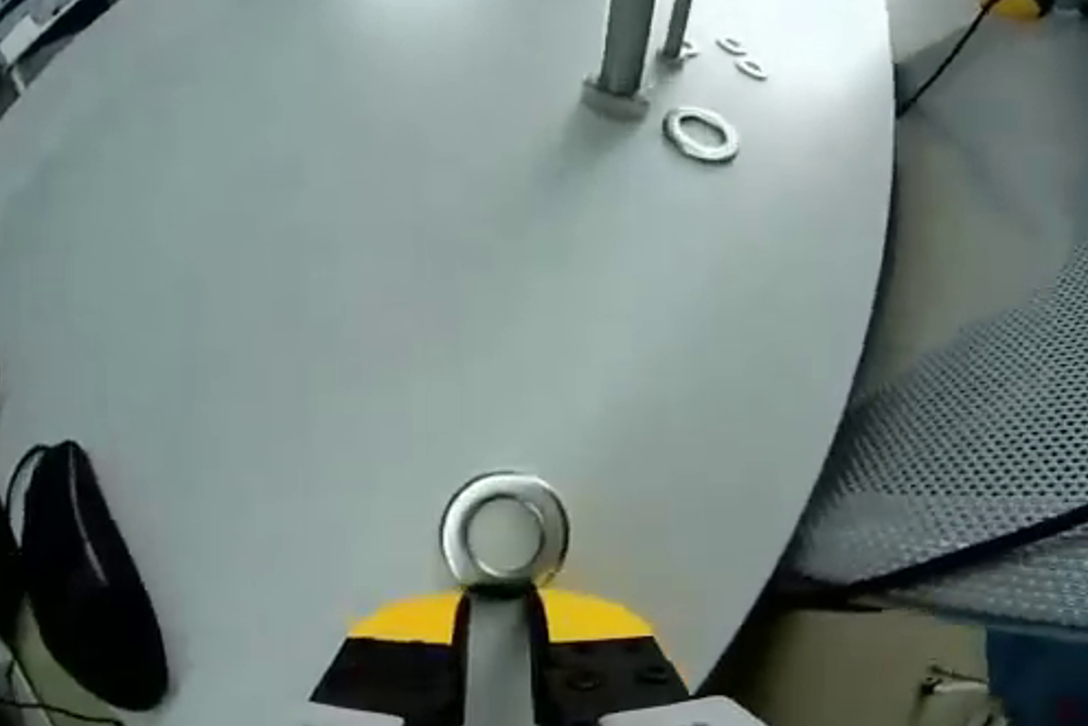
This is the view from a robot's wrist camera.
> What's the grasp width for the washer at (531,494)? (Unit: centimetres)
I'd put it at 3.7 centimetres.
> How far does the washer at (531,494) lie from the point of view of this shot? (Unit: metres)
It's roughly 0.135 metres from the lens.
